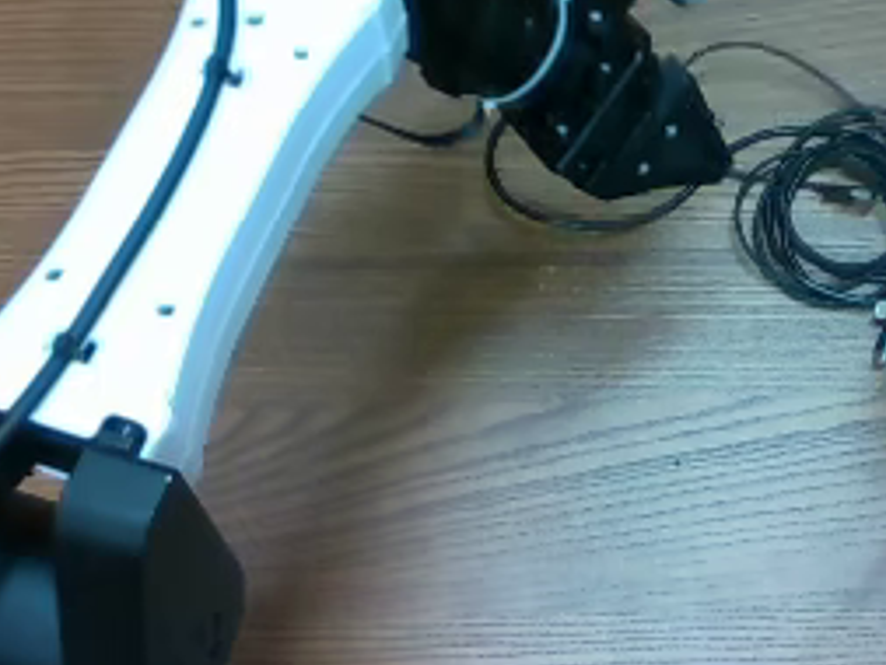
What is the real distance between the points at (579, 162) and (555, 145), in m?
0.013
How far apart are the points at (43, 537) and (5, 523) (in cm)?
1.3
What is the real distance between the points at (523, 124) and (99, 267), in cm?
24.9
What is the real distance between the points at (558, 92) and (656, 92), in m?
0.041
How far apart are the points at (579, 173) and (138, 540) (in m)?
0.280
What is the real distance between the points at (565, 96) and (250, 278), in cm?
20.5
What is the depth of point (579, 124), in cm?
65.0
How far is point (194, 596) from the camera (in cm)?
46.2
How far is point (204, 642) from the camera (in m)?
0.484
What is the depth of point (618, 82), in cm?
64.2
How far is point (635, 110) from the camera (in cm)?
66.1
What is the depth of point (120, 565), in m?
0.416
